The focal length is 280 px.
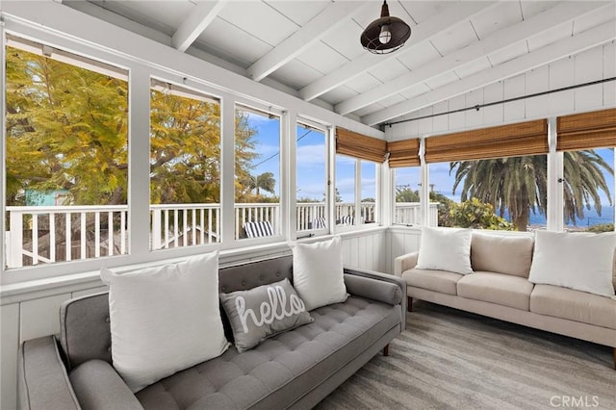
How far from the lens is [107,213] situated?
3227 mm

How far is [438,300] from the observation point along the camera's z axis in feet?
9.82

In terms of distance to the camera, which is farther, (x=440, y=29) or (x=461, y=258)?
(x=461, y=258)

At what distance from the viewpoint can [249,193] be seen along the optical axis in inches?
159

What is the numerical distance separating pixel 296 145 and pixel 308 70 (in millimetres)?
753

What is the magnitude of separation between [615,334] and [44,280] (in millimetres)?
3792

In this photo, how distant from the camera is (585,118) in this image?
2918 mm

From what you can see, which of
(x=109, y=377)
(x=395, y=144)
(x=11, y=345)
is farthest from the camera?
(x=395, y=144)

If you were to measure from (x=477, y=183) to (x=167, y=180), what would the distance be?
158 inches

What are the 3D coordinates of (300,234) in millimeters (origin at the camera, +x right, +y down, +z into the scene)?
(-82, 332, 3174)

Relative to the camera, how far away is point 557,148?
309cm

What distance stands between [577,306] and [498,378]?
92 centimetres

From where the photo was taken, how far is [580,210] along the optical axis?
3.06 m

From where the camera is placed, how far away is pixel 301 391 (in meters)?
1.41

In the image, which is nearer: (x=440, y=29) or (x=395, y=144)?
(x=440, y=29)

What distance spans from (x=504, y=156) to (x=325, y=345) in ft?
10.6

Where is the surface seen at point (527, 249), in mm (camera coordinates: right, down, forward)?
(2301, 468, 2938)

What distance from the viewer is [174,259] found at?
2061mm

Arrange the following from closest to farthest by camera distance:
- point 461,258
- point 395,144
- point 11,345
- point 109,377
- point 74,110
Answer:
point 109,377
point 11,345
point 74,110
point 461,258
point 395,144

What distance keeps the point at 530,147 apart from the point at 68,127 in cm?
477

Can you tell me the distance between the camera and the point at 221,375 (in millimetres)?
1368

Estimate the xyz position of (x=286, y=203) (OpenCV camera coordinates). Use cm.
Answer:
(-23, -2, 296)

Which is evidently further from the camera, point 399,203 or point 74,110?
point 399,203
